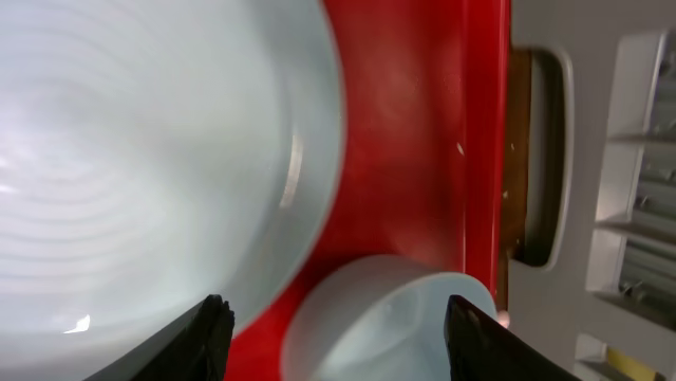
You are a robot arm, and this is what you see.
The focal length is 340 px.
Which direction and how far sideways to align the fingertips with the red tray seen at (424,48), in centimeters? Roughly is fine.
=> right by 4 cm
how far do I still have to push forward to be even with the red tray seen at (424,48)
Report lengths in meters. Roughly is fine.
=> 0.11 m
